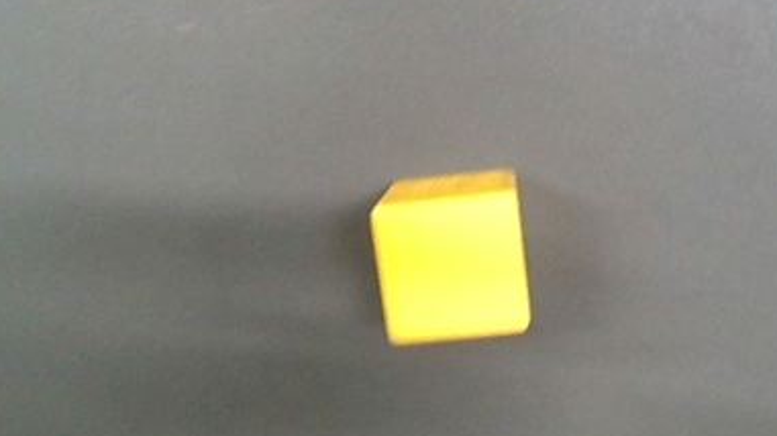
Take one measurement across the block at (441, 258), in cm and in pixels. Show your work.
Real size ≈ 5.0 cm
Endpoints: (377, 265), (523, 250)
Apparent size = √((523 − 377)² + (265 − 250)²) = 147 px
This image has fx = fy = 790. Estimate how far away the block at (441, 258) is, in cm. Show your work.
Depth = focal length × real size / apparent size = 790 × 5.0 / 147 = 26.9 cm
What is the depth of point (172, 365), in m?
0.34
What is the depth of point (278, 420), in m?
0.34
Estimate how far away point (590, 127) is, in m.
0.31
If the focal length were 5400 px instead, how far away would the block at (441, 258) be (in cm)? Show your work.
Depth = focal length × real size / apparent size = 5400 × 5.0 / 147 = 183.7 cm
